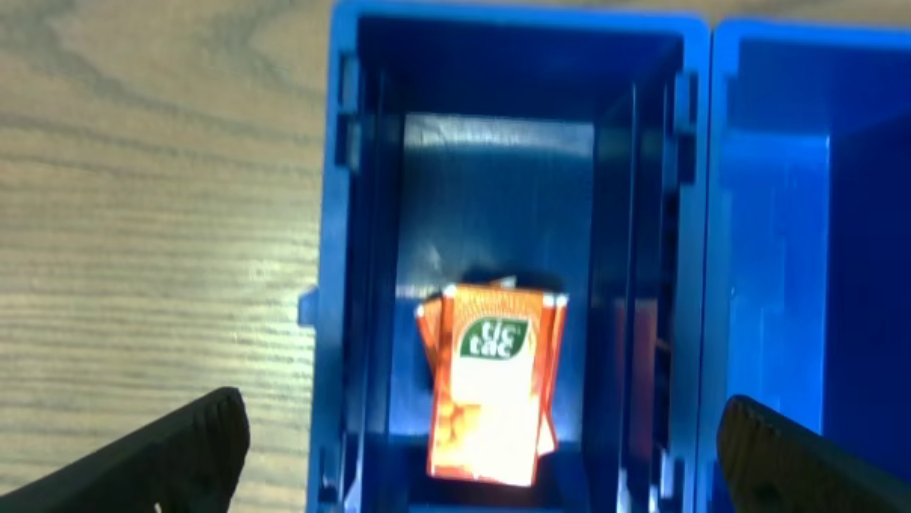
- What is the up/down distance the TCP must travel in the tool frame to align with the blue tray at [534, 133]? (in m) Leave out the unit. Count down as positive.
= -0.024
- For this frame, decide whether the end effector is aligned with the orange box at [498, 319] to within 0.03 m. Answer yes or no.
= Yes
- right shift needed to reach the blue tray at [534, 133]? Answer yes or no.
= Yes
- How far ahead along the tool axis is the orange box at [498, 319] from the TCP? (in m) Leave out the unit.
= 0.059
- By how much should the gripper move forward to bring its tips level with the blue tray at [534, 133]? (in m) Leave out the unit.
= 0.134
